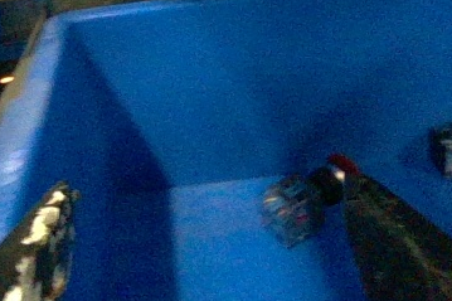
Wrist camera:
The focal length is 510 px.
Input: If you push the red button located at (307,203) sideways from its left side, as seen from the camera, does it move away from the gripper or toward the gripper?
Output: Away from the gripper
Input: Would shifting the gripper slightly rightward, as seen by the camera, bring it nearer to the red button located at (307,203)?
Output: Yes
